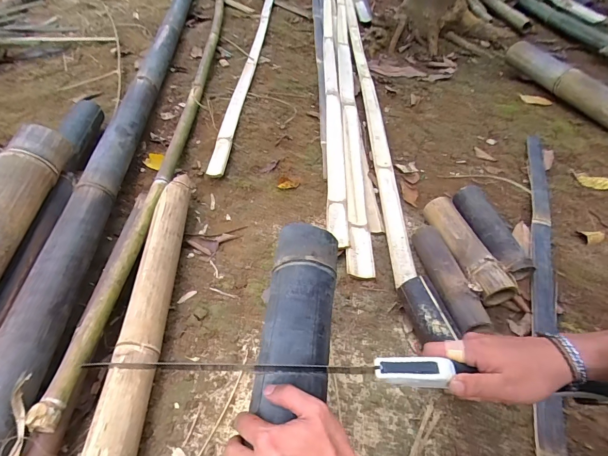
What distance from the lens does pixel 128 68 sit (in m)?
1.377

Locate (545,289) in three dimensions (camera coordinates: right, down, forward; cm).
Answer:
(44.9, 11.4, 64.6)

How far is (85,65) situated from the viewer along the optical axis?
141.0cm

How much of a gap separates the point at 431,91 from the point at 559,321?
2.904 ft

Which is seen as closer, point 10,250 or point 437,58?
point 10,250

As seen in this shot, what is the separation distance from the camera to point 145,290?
1.934 ft

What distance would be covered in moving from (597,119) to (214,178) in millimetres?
1122

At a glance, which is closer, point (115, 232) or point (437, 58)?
point (115, 232)

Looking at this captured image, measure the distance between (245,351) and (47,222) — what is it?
18.20 inches

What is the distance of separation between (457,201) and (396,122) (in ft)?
1.485

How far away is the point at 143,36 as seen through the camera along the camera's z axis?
165.9 centimetres

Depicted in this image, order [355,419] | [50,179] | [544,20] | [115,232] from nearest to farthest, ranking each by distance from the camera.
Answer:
[355,419] < [50,179] < [115,232] < [544,20]

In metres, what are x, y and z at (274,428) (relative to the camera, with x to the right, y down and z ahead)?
(-0.025, 0.175, 0.302)

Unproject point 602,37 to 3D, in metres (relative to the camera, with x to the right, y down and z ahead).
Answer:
(1.176, -0.749, 1.366)

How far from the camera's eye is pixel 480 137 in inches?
41.00

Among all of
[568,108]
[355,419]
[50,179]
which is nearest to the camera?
[355,419]

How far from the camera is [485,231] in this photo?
723 millimetres

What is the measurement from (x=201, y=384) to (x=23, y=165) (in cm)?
50.9

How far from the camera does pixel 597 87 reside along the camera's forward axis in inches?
40.30

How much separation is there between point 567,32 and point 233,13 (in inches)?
63.58

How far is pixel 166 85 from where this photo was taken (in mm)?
1267

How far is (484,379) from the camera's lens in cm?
33.2

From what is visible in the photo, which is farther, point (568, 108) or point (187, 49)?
point (187, 49)
